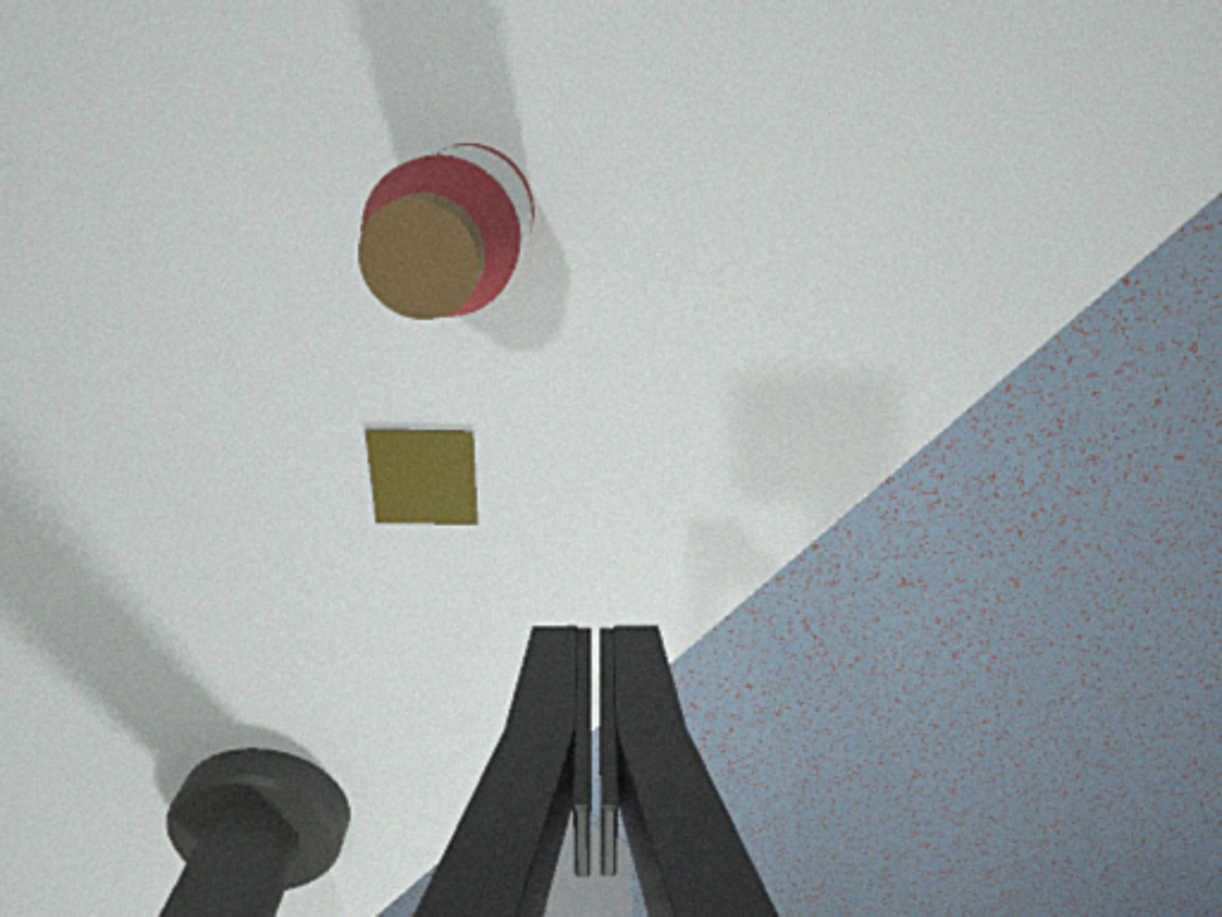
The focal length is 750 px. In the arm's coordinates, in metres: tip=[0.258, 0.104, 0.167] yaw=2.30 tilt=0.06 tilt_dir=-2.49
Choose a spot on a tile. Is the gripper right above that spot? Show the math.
Tile: at (423, 476)
Where the gripper would land: (593, 301)
Error right in the picture ≈ -0.073 m
Error up in the picture ≈ -0.076 m
Picture right, in the arm's axes = (cos(yaw), sin(yaw)) = (cos(2.30), sin(2.30)) = (-0.666, 0.746)
Picture up, in the arm's axes = (-sin(yaw), cos(yaw)) = (-0.746, -0.666)
Move = error right * picture right + error up * picture up = -0.073 * (-0.666, 0.746) + (-0.076) * (-0.746, -0.666) = (0.105, -0.004) m
Goal = tip + move = (0.258, 0.104) + (0.105, -0.004) = (0.363, 0.100) m
Distance to move = sqrt(0.105^2 + (-0.004)^2) = 0.105 m
Lined up (within 0.02 m)? 0.105 >= 0.02, so no
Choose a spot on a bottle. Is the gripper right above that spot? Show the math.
Bottle: at (445, 232)
Where the gripper would land: (593, 301)
Error right in the picture ≈ -0.037 m
Error up in the picture ≈ 0.041 m
Picture right, in the arm's axes = (cos(yaw), sin(yaw)) = (cos(2.30), sin(2.30)) = (-0.666, 0.746)
Picture up, in the arm's axes = (-sin(yaw), cos(yaw)) = (-0.746, -0.666)
Move = error right * picture right + error up * picture up = -0.037 * (-0.666, 0.746) + 0.041 * (-0.746, -0.666) = (-0.006, -0.055) m
Goal = tip + move = (0.258, 0.104) + (-0.006, -0.055) = (0.252, 0.049) m
Distance to move = sqrt((-0.006)^2 + (-0.055)^2) = 0.055 m
Lined up (within 0.02 m)? 0.055 >= 0.02, so no
